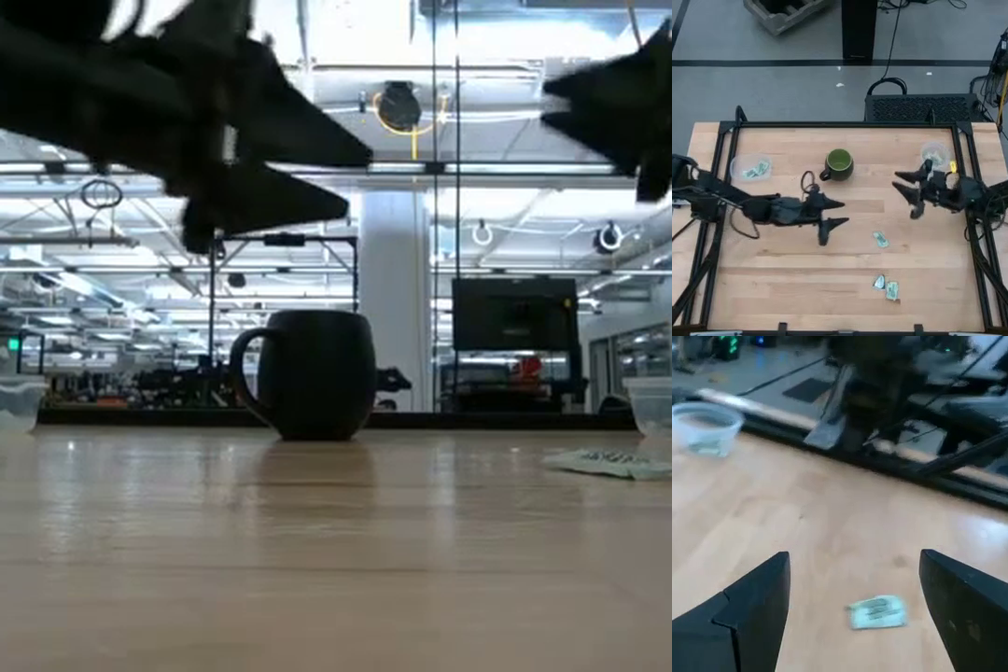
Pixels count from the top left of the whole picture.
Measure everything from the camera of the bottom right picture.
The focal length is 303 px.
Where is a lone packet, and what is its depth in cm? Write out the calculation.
Position in the image: (877, 612)
Endpoints: (875, 596), (878, 627)
Span in the image = √((878 − 875)² + (627 − 596)²) = 31 px
Actual span ≈ 3.0 cm
Distance = focal length × actual span / span in the image = 303 × 3.0 / 31 = 29.3 cm
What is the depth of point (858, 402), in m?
0.494
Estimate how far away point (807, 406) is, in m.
3.313
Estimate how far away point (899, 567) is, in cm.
34.6
